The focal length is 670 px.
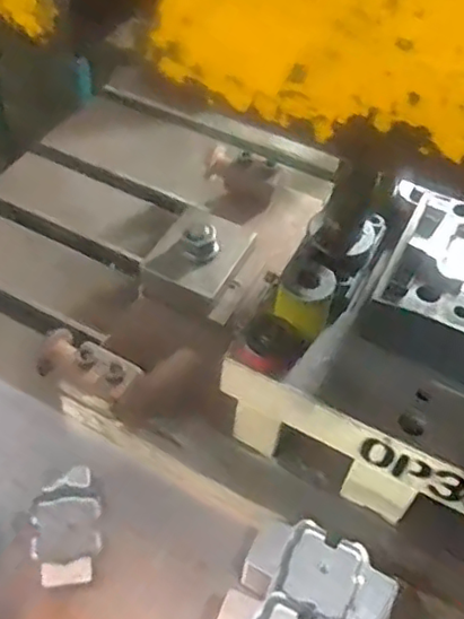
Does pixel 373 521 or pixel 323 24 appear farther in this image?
pixel 373 521

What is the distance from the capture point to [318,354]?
1.689ft

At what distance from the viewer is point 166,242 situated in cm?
66.9

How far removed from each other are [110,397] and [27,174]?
0.363 meters

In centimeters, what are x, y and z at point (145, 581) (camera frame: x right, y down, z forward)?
(-6.8, 20.6, 53.5)

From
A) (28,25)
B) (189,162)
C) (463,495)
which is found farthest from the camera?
(189,162)

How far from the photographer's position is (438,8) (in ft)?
0.473

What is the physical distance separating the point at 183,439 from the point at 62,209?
1.201 feet

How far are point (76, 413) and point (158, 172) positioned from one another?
0.376 metres

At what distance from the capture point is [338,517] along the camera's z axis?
567 mm

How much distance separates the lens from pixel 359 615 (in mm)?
496

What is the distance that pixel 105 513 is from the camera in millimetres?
559

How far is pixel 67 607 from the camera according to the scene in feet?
1.712

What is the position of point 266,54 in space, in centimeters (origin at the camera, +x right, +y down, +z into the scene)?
(0.9, -6.6, 17.0)

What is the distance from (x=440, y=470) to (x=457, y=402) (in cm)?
5.2

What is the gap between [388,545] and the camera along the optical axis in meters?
0.551

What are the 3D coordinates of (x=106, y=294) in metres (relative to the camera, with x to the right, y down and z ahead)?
(-0.130, -0.018, 0.687)

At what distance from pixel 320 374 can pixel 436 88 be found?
1.198ft

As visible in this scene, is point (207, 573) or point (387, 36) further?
point (207, 573)

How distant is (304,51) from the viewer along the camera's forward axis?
0.541 ft

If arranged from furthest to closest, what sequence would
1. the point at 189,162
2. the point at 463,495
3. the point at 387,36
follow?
the point at 189,162, the point at 463,495, the point at 387,36

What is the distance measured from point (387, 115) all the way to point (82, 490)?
18.59 inches

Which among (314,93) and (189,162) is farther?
(189,162)
